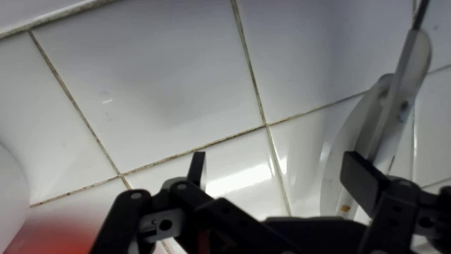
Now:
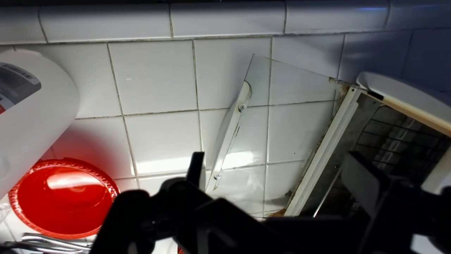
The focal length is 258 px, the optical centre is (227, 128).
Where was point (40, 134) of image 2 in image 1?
out of view
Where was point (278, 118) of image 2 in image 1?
[431, 100]
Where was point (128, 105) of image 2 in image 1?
[125, 154]
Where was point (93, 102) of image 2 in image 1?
[53, 166]
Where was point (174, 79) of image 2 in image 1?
[204, 76]
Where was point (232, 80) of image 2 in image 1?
[331, 42]
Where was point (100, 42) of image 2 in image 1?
[13, 33]
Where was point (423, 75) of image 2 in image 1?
out of view
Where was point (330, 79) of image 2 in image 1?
out of view
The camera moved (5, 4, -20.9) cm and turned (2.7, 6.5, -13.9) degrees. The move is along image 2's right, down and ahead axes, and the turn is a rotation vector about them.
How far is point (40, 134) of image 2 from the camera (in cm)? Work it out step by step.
In image 1: out of view, so can't triangulate
Depth by eye ≈ 26.4 cm
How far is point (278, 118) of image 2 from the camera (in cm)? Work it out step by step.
In image 1: (431, 100)
Lens distortion: small
With the camera's turn undone = (431, 100) rotated by (-2.7, -6.5, 13.9) degrees = (387, 156)
Shift in x = 387 - 278 = 109 px
Pixels from centre = 387 - 227 = 160 px
Depth = (focal length * move right - pixels from centre * move ahead) / shift = (258 * 5 - 160 * (-20.9)) / 109 = (1290 - (-3344)) / 109 = 4634 / 109 = 42.5 cm
